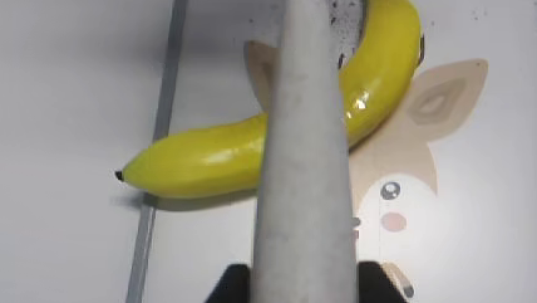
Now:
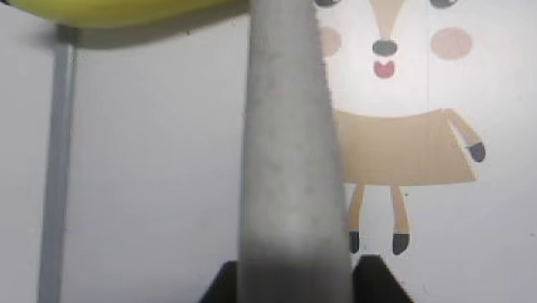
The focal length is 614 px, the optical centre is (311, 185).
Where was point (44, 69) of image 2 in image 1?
[132, 222]
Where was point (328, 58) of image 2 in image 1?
[317, 225]
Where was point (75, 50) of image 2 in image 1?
[155, 211]
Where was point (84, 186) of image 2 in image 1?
[149, 299]
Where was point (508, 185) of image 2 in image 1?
out of view
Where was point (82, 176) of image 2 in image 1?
[148, 292]
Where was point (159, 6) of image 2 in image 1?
[218, 188]
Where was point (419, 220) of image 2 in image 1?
out of view
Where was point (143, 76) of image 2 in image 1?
[197, 229]
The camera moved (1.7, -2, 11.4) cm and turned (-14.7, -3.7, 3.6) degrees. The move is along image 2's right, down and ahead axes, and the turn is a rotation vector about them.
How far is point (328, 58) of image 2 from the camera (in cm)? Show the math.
Same point in image 1: (317, 225)
Lens distortion: small
Without the rotation = (317, 225) rotated by (14.7, 3.7, -3.6) degrees = (355, 64)
Parallax in x = 355 - 328 = 27 px
Pixels from centre = 355 - 311 = 44 px
Depth = (focal length * move right - pixels from centre * move ahead) / parallax = (614 * 1.7 - 44 * 11.4) / 27 = (1043.8 - 501.6) / 27 = 542.2 / 27 = 20.1 cm
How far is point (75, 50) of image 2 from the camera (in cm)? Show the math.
Same point in image 1: (155, 211)
Lens distortion: small
Without the rotation = (155, 211) rotated by (14.7, 3.7, -3.6) degrees = (191, 61)
Parallax in x = 191 - 75 = 116 px
Pixels from centre = 191 - 311 = -120 px
Depth = (focal length * move right - pixels from centre * move ahead) / parallax = (614 * 1.7 - (-120) * 11.4) / 116 = (1043.8 - (-1368)) / 116 = 2411.8 / 116 = 20.8 cm
